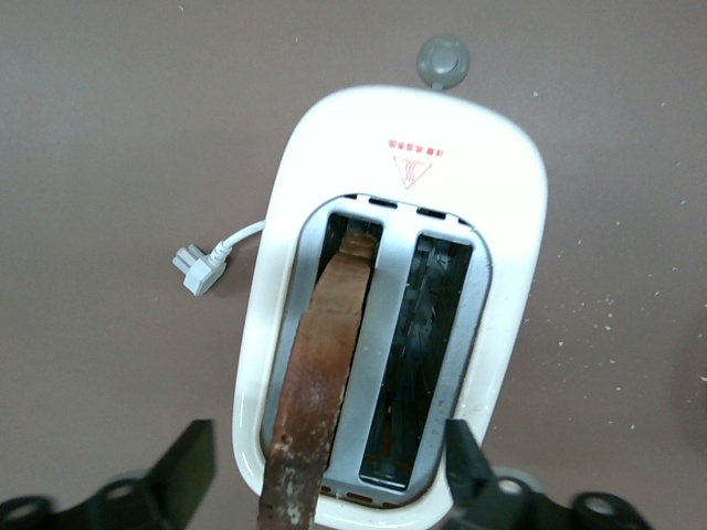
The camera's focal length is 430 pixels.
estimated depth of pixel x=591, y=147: 32.6 cm.
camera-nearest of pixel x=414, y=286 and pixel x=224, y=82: Pixel x=414, y=286.
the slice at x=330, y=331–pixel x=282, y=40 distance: 28.7 cm.
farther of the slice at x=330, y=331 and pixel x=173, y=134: Pixel x=173, y=134.
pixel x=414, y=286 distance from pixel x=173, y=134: 26.3 cm.
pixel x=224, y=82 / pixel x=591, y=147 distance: 29.4 cm.
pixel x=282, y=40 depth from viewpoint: 33.7 cm.
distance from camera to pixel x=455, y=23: 32.3 cm.
